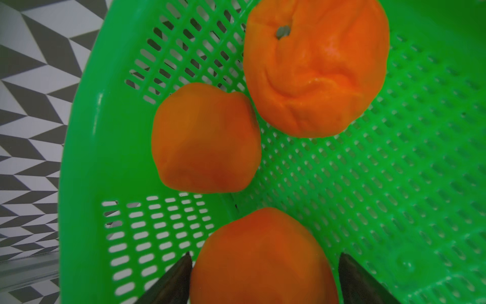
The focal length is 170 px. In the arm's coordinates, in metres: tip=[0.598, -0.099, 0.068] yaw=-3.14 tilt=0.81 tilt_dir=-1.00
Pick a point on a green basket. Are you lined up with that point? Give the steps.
Green basket: at (382, 187)
Going straight down, the gripper lands at: (256, 258)
Gap right in the picture ≈ 0.066 m
Gap up in the picture ≈ 0.037 m
Picture right, in the arm's axes = (cos(yaw), sin(yaw)) = (cos(-3.14), sin(-3.14)) = (-1.000, -0.002)
Picture up, in the arm's axes = (-sin(yaw), cos(yaw)) = (0.002, -1.000)
Move = gap right · picture right + gap up · picture up = 0.066 · (-1.000, -0.002) + 0.037 · (0.002, -1.000) = (-0.066, -0.037) m
New position = tip + move = (0.598, -0.099) + (-0.066, -0.037) = (0.532, -0.136) m
Distance to move = √((-0.066)² + (-0.037)²) = 0.076 m
Lined up (within 0.02 m)? 0.076 ≥ 0.02, so no
